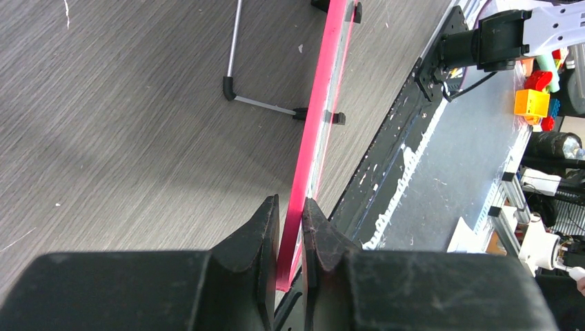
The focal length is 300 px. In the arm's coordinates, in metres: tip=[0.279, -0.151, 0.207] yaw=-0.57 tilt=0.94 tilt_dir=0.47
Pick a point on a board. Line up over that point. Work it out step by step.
Board: at (325, 92)
Spot straight below the gripper: (181, 169)
Gap right in the image ≈ 0.001 m
Gap up in the image ≈ 0.052 m
Image right, in the arm's axes = (cos(yaw), sin(yaw)) = (cos(-0.57), sin(-0.57)) = (0.842, -0.540)
Image up, in the arm's axes = (-sin(yaw), cos(yaw)) = (0.540, 0.842)
Move = gap right × image right + gap up × image up = 0.001 × (0.842, -0.540) + 0.052 × (0.540, 0.842) = (0.029, 0.043) m
New position = tip + move = (0.279, -0.151) + (0.029, 0.043) = (0.308, -0.108) m
Length of the move = √(0.029² + 0.043²) = 0.052 m
Lined up before the move (within 0.02 m)? 0.052 ≥ 0.02, so no
